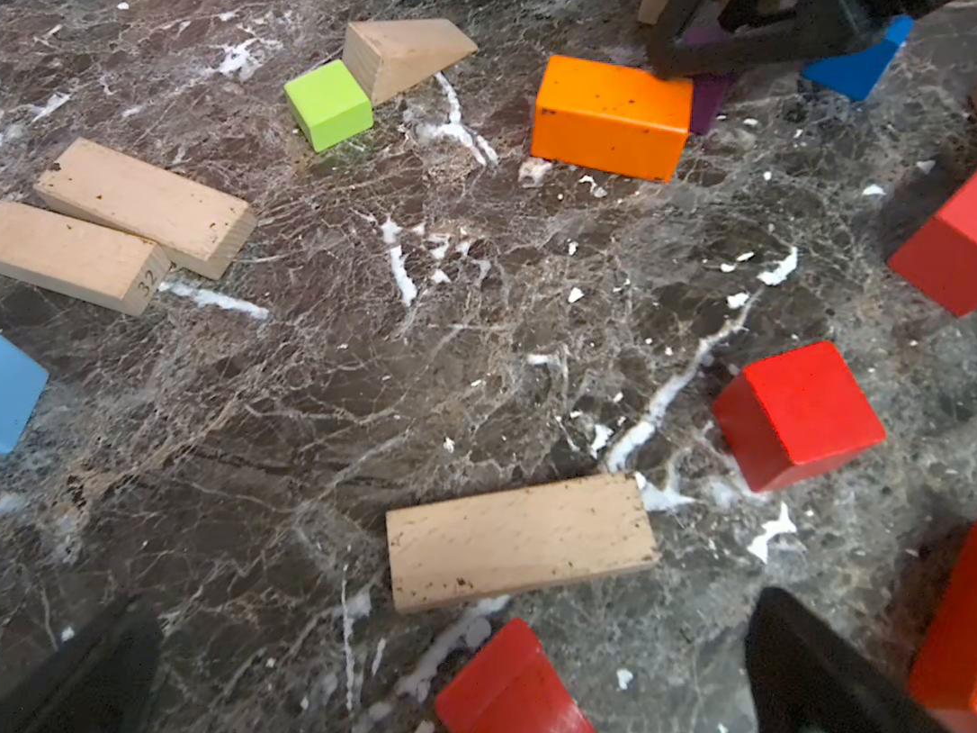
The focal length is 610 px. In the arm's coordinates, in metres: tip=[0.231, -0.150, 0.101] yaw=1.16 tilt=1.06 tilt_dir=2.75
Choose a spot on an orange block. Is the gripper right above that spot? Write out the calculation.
Orange block: pixel (610, 115)
Spot straight below the gripper: (462, 662)
Gap right in the picture ≈ 0.060 m
Gap up in the picture ≈ 0.169 m
Picture right, in the arm's axes = (cos(yaw), sin(yaw)) = (cos(1.16), sin(1.16)) = (0.399, 0.917)
Picture up, in the arm's axes = (-sin(yaw), cos(yaw)) = (-0.917, 0.399)
Move = gap right × picture right + gap up × picture up = 0.060 × (0.399, 0.917) + 0.169 × (-0.917, 0.399) = (-0.131, 0.122) m
New position = tip + move = (0.231, -0.150) + (-0.131, 0.122) = (0.100, -0.028) m
Distance to move = √((-0.131)² + 0.122²) = 0.179 m
Lined up (within 0.02 m)? 0.179 ≥ 0.02, so no
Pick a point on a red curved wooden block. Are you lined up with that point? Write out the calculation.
Red curved wooden block: pixel (963, 257)
Spot straight below the gripper: (462, 662)
Gap right in the picture ≈ 0.171 m
Gap up in the picture ≈ 0.107 m
Picture right, in the arm's axes = (cos(yaw), sin(yaw)) = (cos(1.16), sin(1.16)) = (0.399, 0.917)
Picture up, in the arm's axes = (-sin(yaw), cos(yaw)) = (-0.917, 0.399)
Move = gap right × picture right + gap up × picture up = 0.171 × (0.399, 0.917) + 0.107 × (-0.917, 0.399) = (-0.030, 0.200) m
New position = tip + move = (0.231, -0.150) + (-0.030, 0.200) = (0.201, 0.050) m
Distance to move = √((-0.030)² + 0.200²) = 0.202 m
Lined up (within 0.02 m)? 0.202 ≥ 0.02, so no
